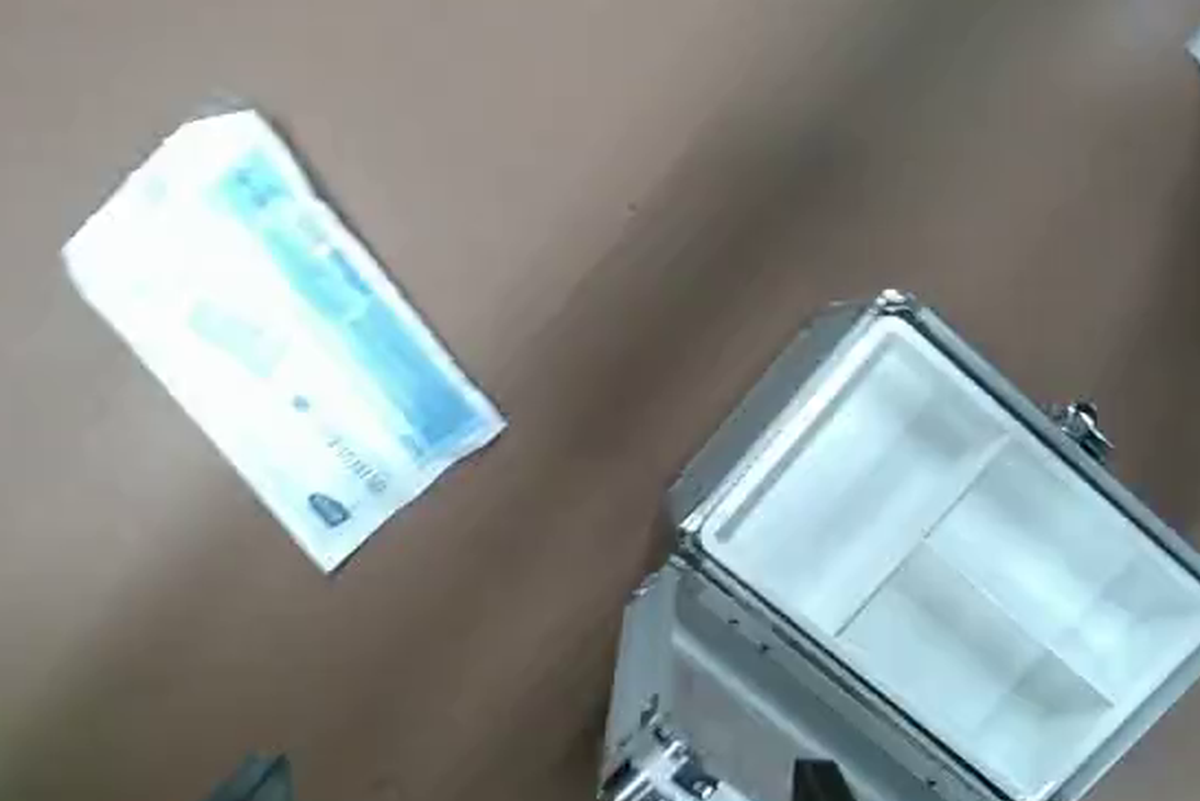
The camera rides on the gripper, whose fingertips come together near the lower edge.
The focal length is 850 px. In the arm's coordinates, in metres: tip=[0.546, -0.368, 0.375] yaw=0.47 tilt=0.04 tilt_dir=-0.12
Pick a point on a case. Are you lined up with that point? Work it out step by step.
Case: at (911, 587)
Where the gripper would land: (568, 487)
Error right in the picture ≈ 0.184 m
Error up in the picture ≈ -0.045 m
Picture right, in the arm's axes = (cos(yaw), sin(yaw)) = (cos(0.47), sin(0.47)) = (0.892, 0.453)
Picture up, in the arm's axes = (-sin(yaw), cos(yaw)) = (-0.453, 0.892)
Move = error right * picture right + error up * picture up = 0.184 * (0.892, 0.453) + (-0.045) * (-0.453, 0.892) = (0.185, 0.043) m
Target = tip + move = (0.546, -0.368) + (0.185, 0.043) = (0.731, -0.325) m
Distance to move = sqrt(0.185^2 + 0.043^2) = 0.190 m
Lined up (within 0.02 m)? 0.190 >= 0.02, so no
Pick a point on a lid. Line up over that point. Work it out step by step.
Lid: at (887, 494)
Where the gripper would land: (568, 487)
Error right in the picture ≈ 0.169 m
Error up in the picture ≈ 0.005 m
Picture right, in the arm's axes = (cos(yaw), sin(yaw)) = (cos(0.47), sin(0.47)) = (0.892, 0.453)
Picture up, in the arm's axes = (-sin(yaw), cos(yaw)) = (-0.453, 0.892)
Move = error right * picture right + error up * picture up = 0.169 * (0.892, 0.453) + 0.005 * (-0.453, 0.892) = (0.148, 0.081) m
Target = tip + move = (0.546, -0.368) + (0.148, 0.081) = (0.694, -0.287) m
Distance to move = sqrt(0.148^2 + 0.081^2) = 0.169 m
Lined up already (within 0.02 m)? 0.169 >= 0.02, so no
